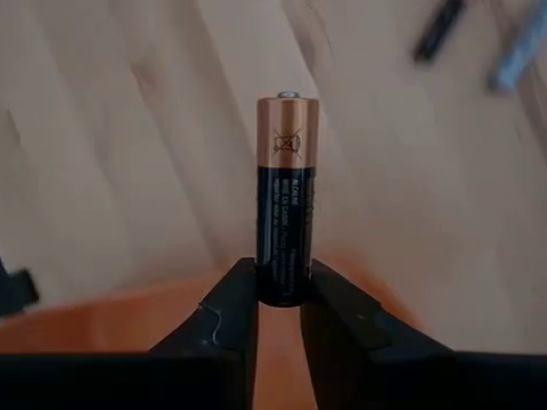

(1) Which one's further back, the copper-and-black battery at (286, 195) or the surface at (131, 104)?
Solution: The surface at (131, 104).
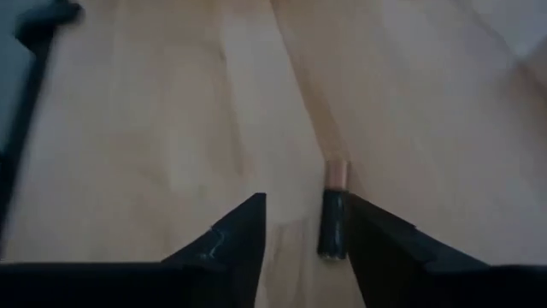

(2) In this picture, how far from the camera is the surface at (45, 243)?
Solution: 161 mm.
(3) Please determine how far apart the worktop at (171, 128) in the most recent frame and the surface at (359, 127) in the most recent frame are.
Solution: 123 mm.
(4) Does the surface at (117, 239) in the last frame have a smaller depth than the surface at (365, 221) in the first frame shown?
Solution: Yes.
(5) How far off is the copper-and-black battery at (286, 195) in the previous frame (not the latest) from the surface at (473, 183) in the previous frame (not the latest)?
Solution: 141 mm.
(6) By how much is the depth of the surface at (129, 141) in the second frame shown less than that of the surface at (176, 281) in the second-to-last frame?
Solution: 32 mm.
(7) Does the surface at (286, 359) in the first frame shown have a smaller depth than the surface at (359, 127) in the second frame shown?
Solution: No.
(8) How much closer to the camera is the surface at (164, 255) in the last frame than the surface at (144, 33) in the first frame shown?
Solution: 59 mm.
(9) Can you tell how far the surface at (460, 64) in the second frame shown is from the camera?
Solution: 181 mm.
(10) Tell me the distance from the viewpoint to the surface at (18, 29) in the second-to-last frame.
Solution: 220 mm.
